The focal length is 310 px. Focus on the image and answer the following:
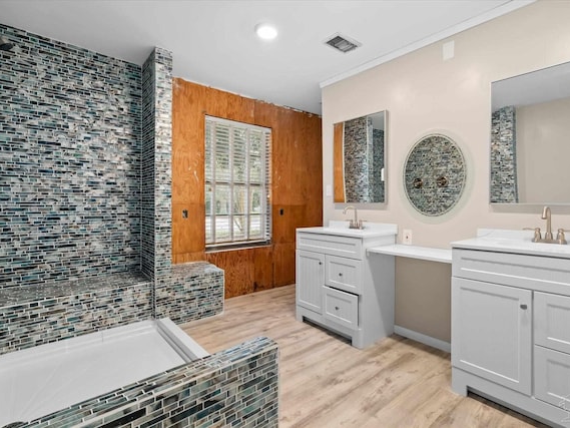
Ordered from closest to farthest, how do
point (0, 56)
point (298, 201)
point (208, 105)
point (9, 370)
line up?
1. point (9, 370)
2. point (0, 56)
3. point (208, 105)
4. point (298, 201)

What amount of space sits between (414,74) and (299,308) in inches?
91.4

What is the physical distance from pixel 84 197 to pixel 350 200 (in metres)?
2.47

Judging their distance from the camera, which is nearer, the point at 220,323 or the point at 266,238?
the point at 220,323

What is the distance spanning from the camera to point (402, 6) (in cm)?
210

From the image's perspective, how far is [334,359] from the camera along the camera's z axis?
2273 mm

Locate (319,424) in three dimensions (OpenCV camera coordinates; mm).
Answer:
(178, 1091, 1612)

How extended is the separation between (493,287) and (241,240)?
2858 millimetres

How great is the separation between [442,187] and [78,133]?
313 centimetres

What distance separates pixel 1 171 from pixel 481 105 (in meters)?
3.64

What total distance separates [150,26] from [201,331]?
2.55 meters

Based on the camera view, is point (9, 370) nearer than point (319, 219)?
Yes

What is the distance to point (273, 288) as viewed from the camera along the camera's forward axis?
420cm

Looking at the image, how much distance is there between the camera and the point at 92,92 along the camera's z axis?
2876mm

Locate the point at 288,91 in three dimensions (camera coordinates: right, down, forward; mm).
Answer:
(39, -1473, 3763)

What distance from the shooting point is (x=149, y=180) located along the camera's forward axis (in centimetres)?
293

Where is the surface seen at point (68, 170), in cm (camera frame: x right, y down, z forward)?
(-189, -38, 278)

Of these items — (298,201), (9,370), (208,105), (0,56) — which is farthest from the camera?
(298,201)

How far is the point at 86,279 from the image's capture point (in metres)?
2.83

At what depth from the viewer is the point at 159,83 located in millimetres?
2821

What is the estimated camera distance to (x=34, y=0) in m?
2.16

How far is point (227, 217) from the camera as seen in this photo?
384cm

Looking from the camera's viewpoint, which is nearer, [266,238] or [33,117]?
[33,117]
